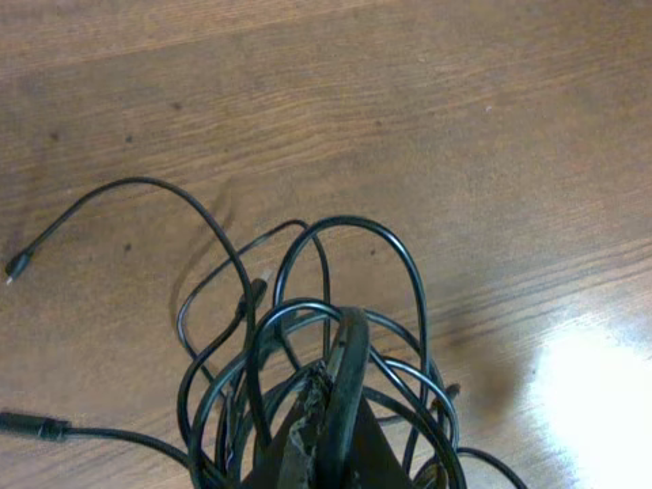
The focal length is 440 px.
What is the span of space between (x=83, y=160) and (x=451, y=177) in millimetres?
266

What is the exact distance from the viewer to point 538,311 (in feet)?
1.144

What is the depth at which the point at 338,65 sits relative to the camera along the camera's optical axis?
0.336 metres

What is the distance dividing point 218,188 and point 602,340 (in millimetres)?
331

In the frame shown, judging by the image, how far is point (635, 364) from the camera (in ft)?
1.183

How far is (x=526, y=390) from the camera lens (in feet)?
1.121

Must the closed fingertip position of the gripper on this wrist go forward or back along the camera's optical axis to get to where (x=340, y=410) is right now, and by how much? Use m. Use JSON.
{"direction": "back", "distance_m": 0.019}

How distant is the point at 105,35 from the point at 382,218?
0.233 m

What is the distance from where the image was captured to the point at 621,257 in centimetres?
36.6

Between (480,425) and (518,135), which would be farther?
(518,135)

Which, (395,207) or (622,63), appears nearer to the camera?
(395,207)

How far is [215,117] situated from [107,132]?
0.237ft

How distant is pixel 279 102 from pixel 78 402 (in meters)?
0.245

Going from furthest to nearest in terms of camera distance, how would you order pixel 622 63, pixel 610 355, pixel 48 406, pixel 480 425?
pixel 622 63 → pixel 610 355 → pixel 480 425 → pixel 48 406

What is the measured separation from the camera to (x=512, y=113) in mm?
359

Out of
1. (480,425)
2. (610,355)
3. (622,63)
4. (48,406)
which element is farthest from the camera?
(622,63)

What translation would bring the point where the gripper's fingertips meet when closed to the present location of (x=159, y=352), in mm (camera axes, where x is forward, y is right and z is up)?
(203, -113, -38)

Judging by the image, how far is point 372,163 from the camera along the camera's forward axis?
13.18 inches

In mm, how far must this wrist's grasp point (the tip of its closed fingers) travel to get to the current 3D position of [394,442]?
258

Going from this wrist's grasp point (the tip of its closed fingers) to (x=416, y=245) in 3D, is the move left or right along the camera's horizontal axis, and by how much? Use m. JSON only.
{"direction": "right", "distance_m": 0.067}

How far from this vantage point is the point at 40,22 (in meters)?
0.302

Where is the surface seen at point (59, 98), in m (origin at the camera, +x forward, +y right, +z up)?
(0.301, -0.179, 0.098)

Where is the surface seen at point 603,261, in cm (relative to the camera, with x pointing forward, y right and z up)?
(36.3, 23.5, -1.4)

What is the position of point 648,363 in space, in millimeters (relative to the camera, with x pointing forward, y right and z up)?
(363, 275, -101)

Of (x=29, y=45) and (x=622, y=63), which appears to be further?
(x=622, y=63)

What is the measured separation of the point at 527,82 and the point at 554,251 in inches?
5.69

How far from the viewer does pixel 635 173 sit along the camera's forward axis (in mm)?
376
